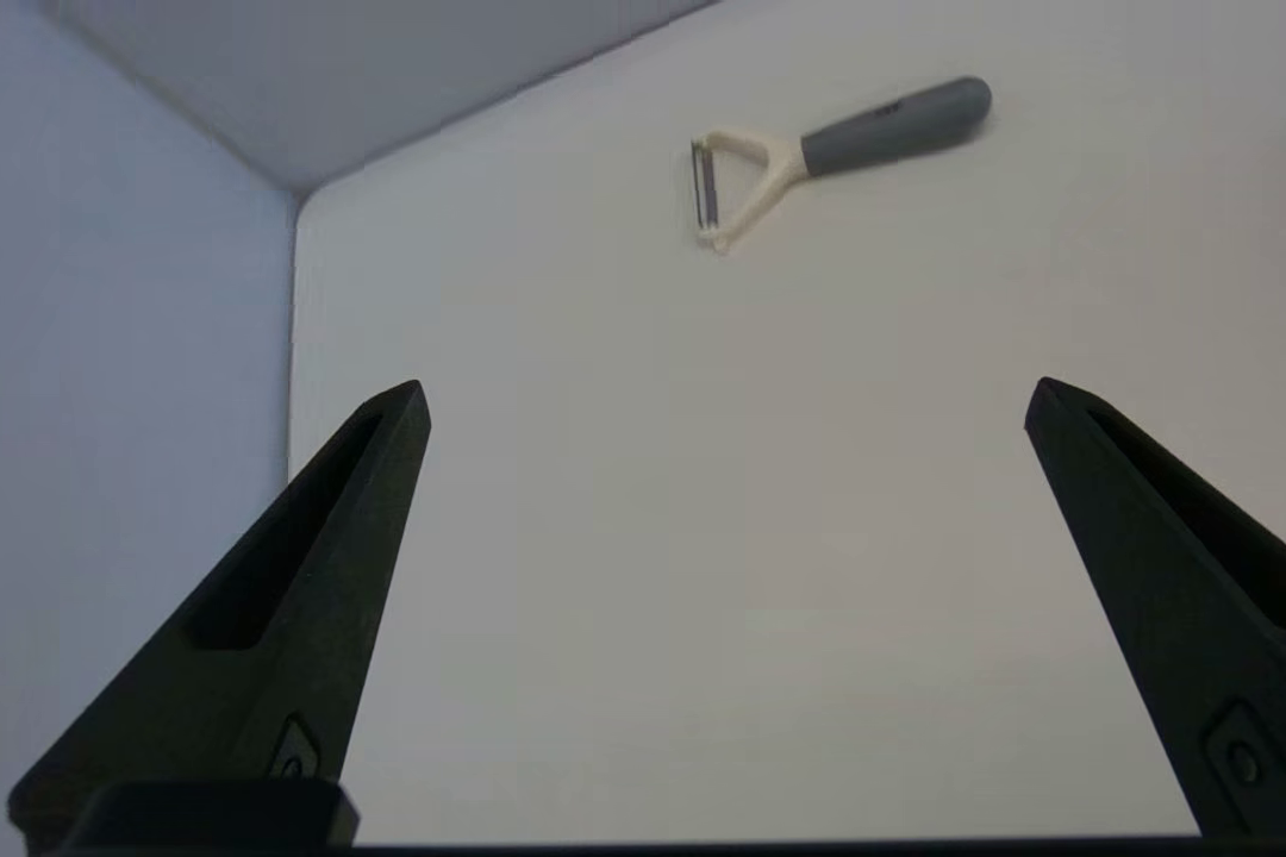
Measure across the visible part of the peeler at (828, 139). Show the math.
Physical size ≈ 13.5 cm
Edge pixels: (695, 202), (962, 77)
Size in pixels = √((962 - 695)² + (202 - 77)²) = 295 px
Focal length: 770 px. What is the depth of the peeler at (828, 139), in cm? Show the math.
Distance from the camera = focal length × physical size / size in pixels = 770 × 13.5 / 295 = 35.2 cm
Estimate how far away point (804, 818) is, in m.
0.284
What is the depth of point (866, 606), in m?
0.302
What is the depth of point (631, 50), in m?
0.450
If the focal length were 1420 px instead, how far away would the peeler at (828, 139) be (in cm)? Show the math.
Distance from the camera = focal length × physical size / size in pixels = 1420 × 13.5 / 295 = 65.0 cm
